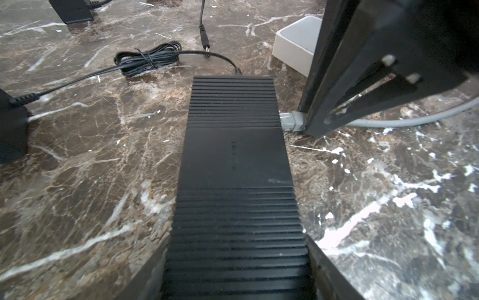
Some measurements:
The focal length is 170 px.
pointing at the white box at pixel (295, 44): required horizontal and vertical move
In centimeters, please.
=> 6.3 centimetres right and 10.1 centimetres up
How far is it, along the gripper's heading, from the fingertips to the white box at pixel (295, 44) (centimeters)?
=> about 14.0 centimetres
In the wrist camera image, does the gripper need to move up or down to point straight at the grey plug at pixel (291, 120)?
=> up
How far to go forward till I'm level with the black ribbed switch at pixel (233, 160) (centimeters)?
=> about 2.4 centimetres
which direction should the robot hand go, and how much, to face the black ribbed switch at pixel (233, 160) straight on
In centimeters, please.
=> 0.1 centimetres left and 3.8 centimetres up
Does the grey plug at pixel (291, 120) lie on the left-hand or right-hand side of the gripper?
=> right
